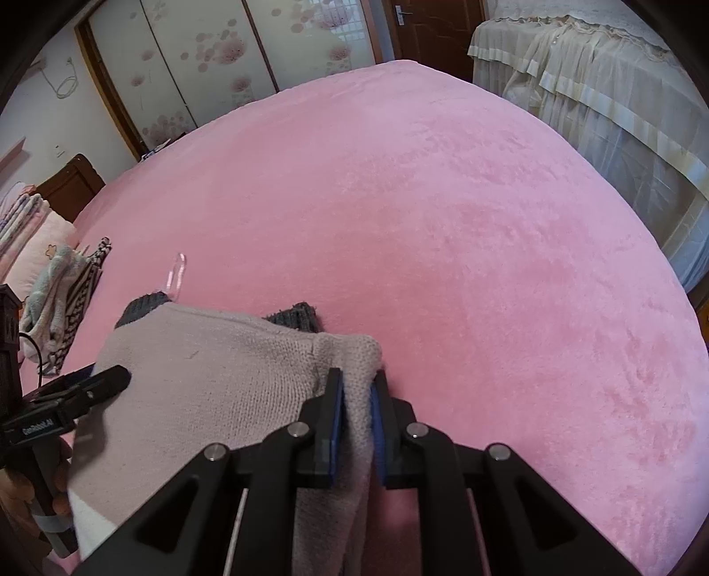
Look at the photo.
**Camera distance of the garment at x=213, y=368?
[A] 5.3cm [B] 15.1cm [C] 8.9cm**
B

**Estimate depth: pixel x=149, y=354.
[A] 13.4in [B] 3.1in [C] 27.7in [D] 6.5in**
D

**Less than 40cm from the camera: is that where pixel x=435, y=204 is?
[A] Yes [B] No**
A

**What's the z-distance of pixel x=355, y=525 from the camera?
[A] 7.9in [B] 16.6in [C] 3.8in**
C

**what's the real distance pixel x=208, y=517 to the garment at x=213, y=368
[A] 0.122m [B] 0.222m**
A

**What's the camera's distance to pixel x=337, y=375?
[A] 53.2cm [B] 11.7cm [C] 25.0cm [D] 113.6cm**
B

